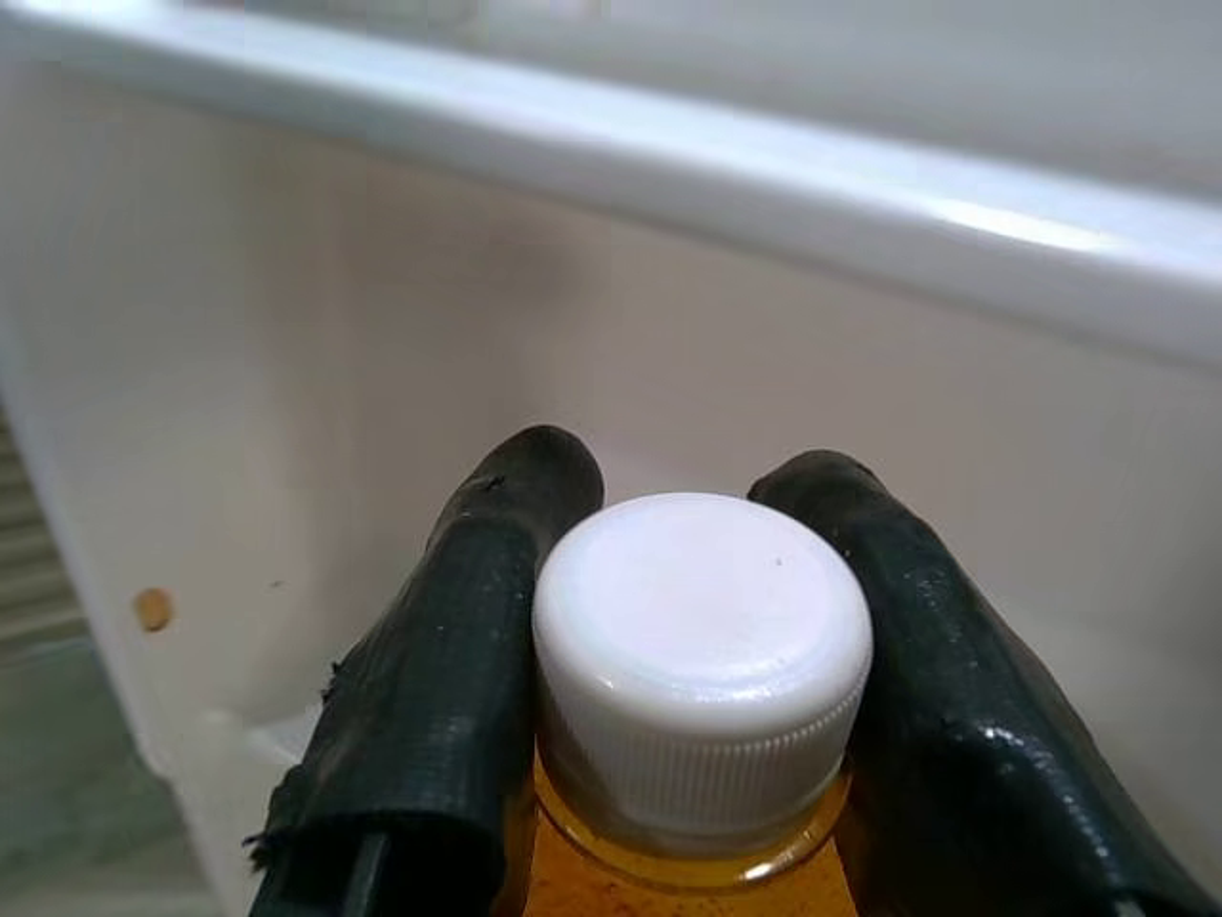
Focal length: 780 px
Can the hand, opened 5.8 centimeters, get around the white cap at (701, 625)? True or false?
true
